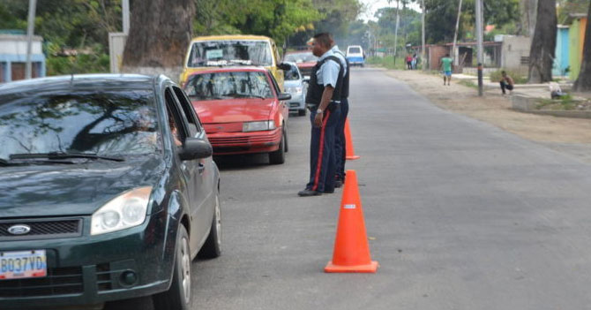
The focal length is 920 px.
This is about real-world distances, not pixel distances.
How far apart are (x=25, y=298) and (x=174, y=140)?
172cm

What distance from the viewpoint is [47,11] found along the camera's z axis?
35250mm

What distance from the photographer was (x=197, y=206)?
21.5ft

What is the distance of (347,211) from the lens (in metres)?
7.35

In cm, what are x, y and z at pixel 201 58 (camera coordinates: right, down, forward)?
(-211, -216, 2072)

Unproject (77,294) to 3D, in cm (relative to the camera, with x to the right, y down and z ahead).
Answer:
(-121, 77, 511)

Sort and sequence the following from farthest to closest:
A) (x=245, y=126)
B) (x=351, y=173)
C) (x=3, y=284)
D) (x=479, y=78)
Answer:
(x=479, y=78) > (x=245, y=126) > (x=351, y=173) > (x=3, y=284)

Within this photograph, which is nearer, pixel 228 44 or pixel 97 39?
pixel 228 44

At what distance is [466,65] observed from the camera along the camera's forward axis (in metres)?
78.6

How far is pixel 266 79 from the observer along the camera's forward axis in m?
15.4

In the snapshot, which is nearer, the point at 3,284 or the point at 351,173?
the point at 3,284

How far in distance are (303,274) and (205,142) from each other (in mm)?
1420

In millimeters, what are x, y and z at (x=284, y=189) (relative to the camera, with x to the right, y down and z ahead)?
(-142, 442, 11859)

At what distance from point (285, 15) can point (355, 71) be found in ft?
86.7

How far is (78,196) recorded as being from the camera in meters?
5.29

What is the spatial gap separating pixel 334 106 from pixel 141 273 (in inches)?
240

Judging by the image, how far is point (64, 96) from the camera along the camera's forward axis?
6629 millimetres

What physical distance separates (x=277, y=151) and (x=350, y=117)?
10839mm

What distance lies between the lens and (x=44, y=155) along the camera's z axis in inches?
240

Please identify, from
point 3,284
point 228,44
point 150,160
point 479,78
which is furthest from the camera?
point 479,78

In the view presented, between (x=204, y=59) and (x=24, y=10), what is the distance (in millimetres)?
16280

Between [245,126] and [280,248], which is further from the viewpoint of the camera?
[245,126]

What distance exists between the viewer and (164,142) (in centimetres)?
626
